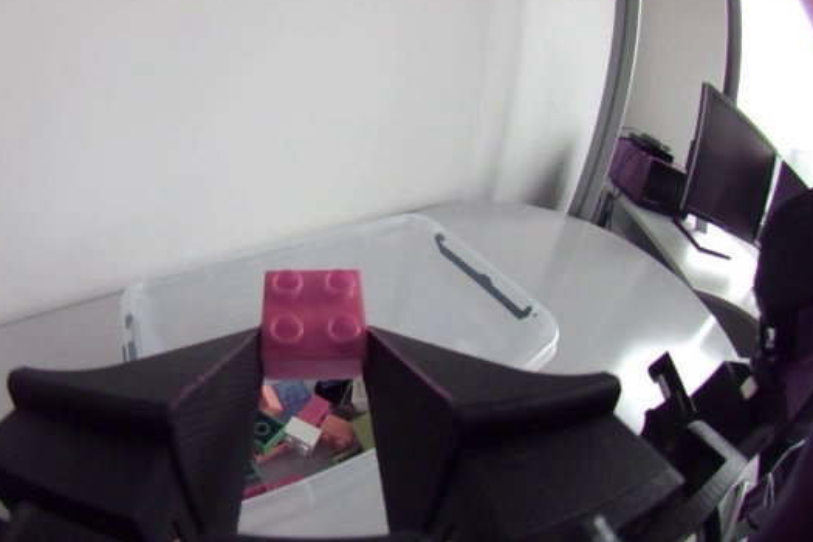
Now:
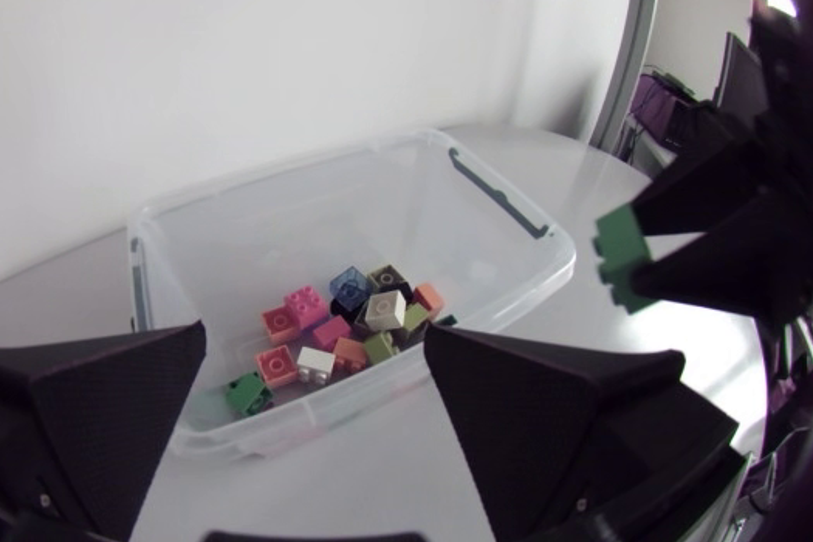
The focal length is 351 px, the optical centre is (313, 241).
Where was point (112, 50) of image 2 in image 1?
[110, 112]
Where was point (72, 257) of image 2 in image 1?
[54, 316]
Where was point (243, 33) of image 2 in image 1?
[238, 108]
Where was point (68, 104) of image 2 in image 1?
[63, 162]
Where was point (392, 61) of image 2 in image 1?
[378, 140]
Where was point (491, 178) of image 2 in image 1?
[476, 263]
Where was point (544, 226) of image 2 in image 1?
[527, 308]
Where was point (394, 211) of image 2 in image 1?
[380, 294]
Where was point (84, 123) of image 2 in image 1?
[76, 183]
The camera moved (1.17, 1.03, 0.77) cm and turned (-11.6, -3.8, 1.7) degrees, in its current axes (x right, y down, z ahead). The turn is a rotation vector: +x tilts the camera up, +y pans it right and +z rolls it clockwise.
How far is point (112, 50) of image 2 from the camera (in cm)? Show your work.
Same point in image 1: (110, 112)
Lens distortion: too large to triangulate
Depth by eye ≈ 33.2 cm
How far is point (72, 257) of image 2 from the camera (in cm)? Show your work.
Same point in image 1: (54, 316)
Lens distortion: too large to triangulate
Depth by eye ≈ 44.8 cm
